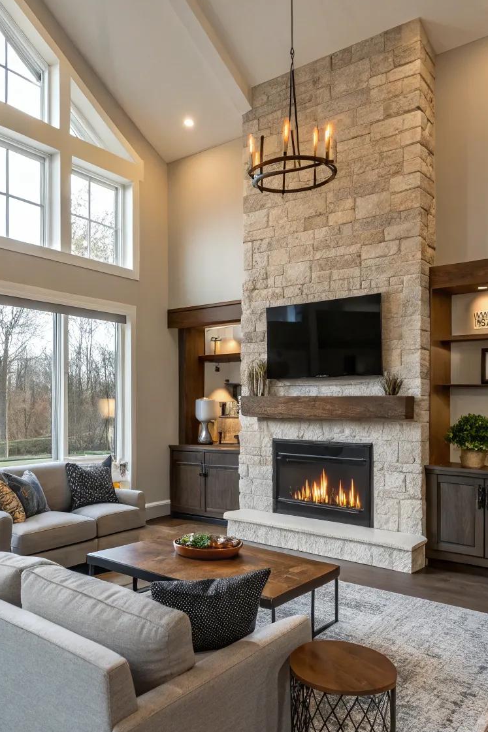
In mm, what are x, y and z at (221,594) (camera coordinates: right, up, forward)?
(-75, -761, 1893)

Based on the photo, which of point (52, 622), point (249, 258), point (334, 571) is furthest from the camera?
point (249, 258)

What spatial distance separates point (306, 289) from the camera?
5.76 metres

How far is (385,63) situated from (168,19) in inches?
83.9

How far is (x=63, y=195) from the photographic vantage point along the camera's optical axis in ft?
19.4

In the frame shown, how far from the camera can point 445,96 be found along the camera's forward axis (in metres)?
5.45

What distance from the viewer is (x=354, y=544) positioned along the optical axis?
5070 mm

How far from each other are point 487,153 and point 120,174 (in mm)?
3821

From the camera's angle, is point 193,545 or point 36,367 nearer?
point 193,545

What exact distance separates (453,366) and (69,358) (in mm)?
3794

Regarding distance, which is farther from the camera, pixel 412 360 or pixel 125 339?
pixel 125 339

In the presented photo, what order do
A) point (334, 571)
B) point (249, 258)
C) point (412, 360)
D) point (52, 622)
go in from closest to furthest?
point (52, 622) → point (334, 571) → point (412, 360) → point (249, 258)

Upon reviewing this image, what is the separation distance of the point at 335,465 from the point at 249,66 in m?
4.12

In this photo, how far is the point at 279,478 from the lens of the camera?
5.89 metres

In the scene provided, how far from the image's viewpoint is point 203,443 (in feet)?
22.9

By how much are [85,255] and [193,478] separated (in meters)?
2.87

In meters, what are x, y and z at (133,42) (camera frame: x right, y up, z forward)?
(-1.13, 3.31, 5.93)

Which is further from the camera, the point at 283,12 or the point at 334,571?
the point at 283,12

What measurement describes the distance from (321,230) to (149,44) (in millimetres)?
2618

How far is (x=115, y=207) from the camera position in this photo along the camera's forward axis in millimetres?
6765

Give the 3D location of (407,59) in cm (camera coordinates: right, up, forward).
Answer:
(142, 267, 519)

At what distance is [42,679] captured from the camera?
5.13ft

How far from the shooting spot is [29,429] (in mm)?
5508
